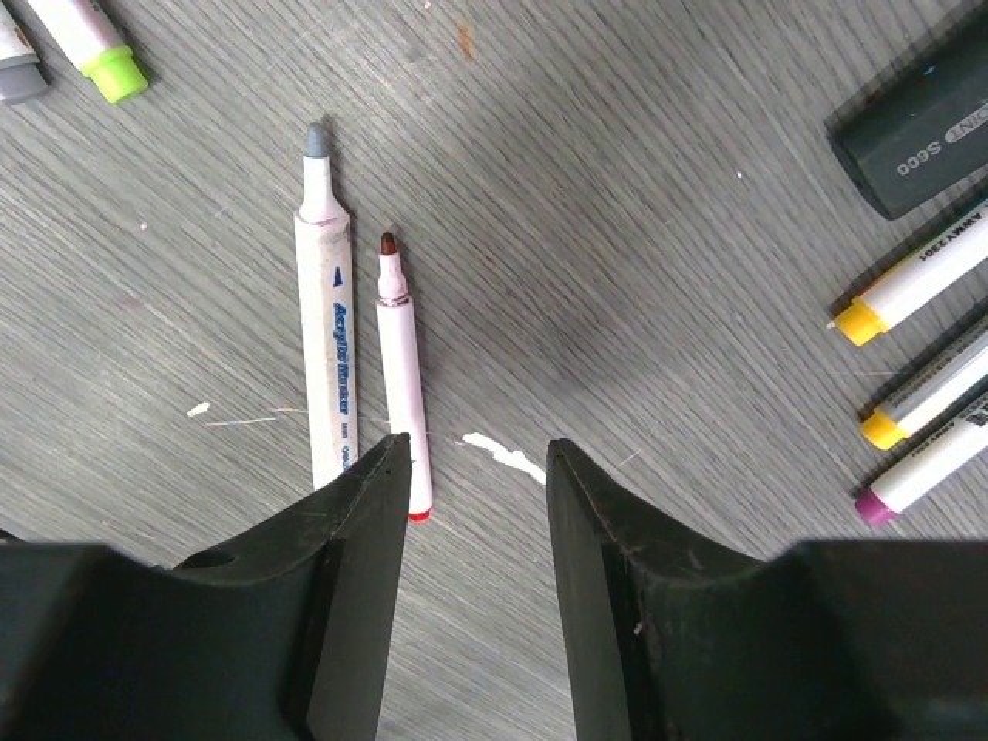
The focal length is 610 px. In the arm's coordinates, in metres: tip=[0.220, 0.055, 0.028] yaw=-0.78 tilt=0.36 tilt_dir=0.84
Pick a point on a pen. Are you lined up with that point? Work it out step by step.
Pen: pixel (395, 309)
Going straight down, the gripper lands at: (479, 403)
Gap right in the image ≈ -0.020 m
Gap up in the image ≈ 0.031 m
Image right, in the arm's axes = (cos(yaw), sin(yaw)) = (cos(-0.78), sin(-0.78)) = (0.711, -0.703)
Image up, in the arm's axes = (-sin(yaw), cos(yaw)) = (0.703, 0.711)
Move = gap right × image right + gap up × image up = -0.020 × (0.711, -0.703) + 0.031 × (0.703, 0.711) = (0.008, 0.036) m
Target = tip + move = (0.220, 0.055) + (0.008, 0.036) = (0.228, 0.091) m
Length of the move = √(0.008² + 0.036²) = 0.037 m
Lined up (within 0.02 m)? 0.037 ≥ 0.02, so no
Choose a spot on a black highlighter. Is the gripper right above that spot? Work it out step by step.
Black highlighter: pixel (917, 138)
Going straight down, the gripper lands at: (479, 403)
Gap right in the image ≈ 0.087 m
Gap up in the image ≈ 0.072 m
Image right, in the arm's axes = (cos(yaw), sin(yaw)) = (cos(-0.78), sin(-0.78)) = (0.711, -0.703)
Image up, in the arm's axes = (-sin(yaw), cos(yaw)) = (0.703, 0.711)
Move = gap right × image right + gap up × image up = 0.087 × (0.711, -0.703) + 0.072 × (0.703, 0.711) = (0.112, -0.010) m
Target = tip + move = (0.220, 0.055) + (0.112, -0.010) = (0.332, 0.045) m
Length of the move = √(0.112² + (-0.010)²) = 0.112 m
Lined up (within 0.02 m)? 0.112 ≥ 0.02, so no
